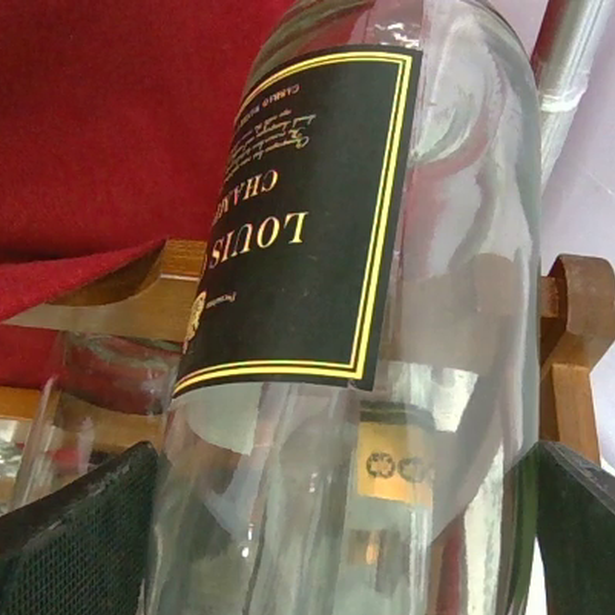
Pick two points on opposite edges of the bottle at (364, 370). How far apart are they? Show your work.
True span ≈ 7.3 cm
Endpoints: (181, 359), (538, 382)
Apparent span = sqrt((538 - 181)^2 + (382 - 359)^2) = 358 px
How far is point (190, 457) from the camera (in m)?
0.12
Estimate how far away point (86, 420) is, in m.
0.29
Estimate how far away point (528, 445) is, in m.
0.13
